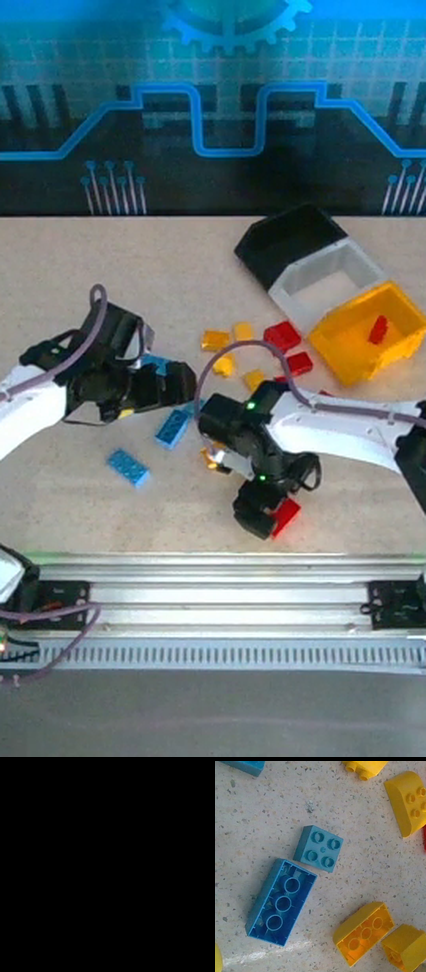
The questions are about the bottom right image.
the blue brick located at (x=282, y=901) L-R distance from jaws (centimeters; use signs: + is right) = -3.9
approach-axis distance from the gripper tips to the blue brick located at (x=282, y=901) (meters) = 0.084
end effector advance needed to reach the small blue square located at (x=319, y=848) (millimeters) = 109
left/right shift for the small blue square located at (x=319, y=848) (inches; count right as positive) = -0.4
